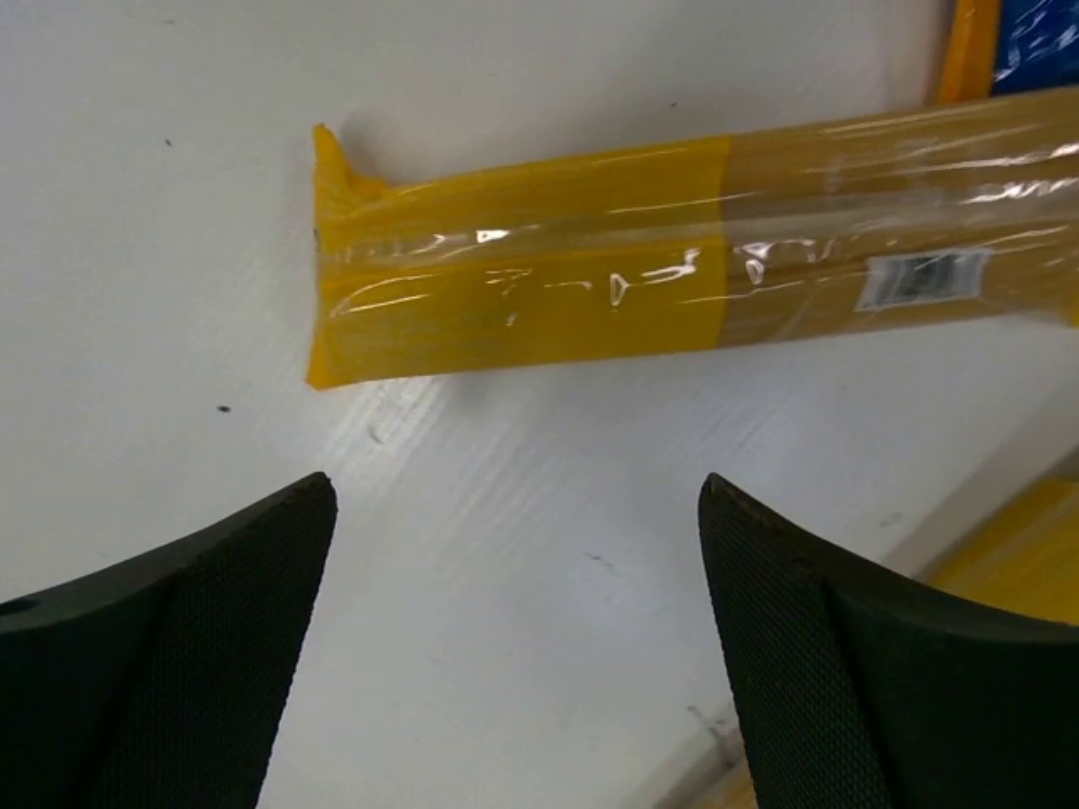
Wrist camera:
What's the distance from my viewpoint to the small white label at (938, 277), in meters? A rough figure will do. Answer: It's about 0.21 m away.
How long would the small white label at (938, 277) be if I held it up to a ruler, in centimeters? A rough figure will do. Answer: About 4 cm, I think.
